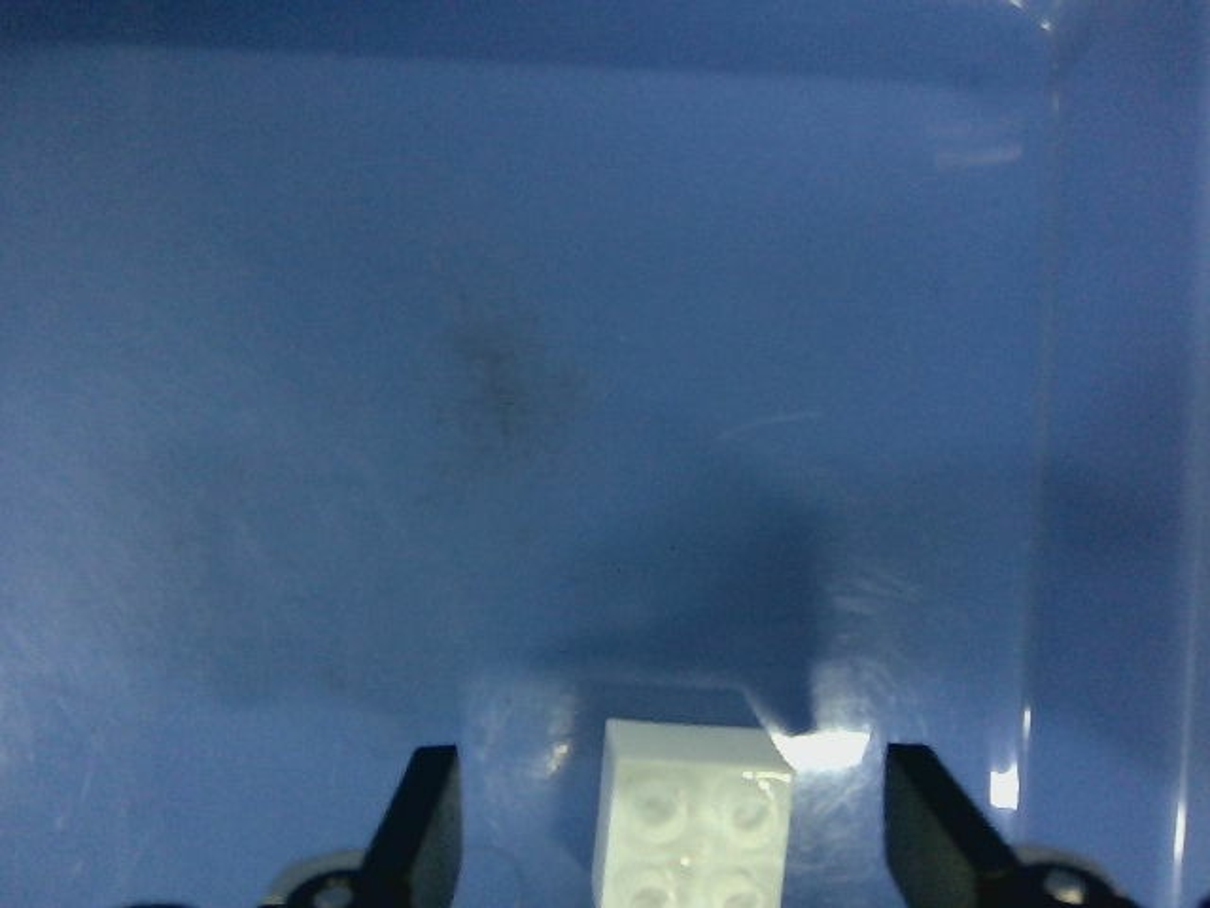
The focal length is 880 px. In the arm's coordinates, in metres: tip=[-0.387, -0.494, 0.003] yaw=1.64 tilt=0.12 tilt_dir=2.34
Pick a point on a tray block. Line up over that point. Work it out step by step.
Tray block: pixel (692, 821)
Spot straight below the gripper: (678, 772)
Error right in the picture ≈ 0.001 m
Error up in the picture ≈ -0.006 m
Picture right, in the arm's axes = (cos(yaw), sin(yaw)) = (cos(1.64), sin(1.64)) = (-0.069, 0.998)
Picture up, in the arm's axes = (-sin(yaw), cos(yaw)) = (-0.998, -0.069)
Move = error right × picture right + error up × picture up = 0.001 × (-0.069, 0.998) + (-0.006) × (-0.998, -0.069) = (0.006, 0.001) m
Goal = tip + move = (-0.387, -0.494) + (0.006, 0.001) = (-0.381, -0.493) m
Length of the move = √(0.006² + 0.001²) = 0.006 m
Already lined up (within 0.02 m)? 0.006 < 0.02, so yes
